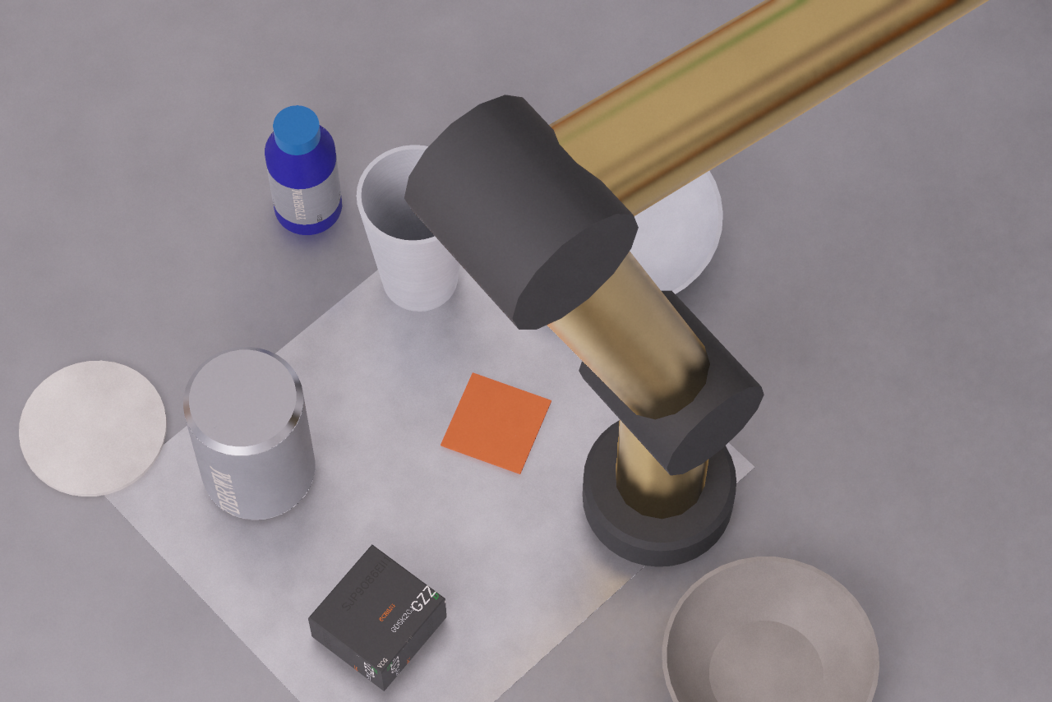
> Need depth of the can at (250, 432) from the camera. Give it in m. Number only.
1.60
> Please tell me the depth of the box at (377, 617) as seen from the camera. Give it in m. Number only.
1.63
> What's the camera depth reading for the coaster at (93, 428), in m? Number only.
1.72
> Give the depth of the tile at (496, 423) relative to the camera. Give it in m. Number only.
1.72
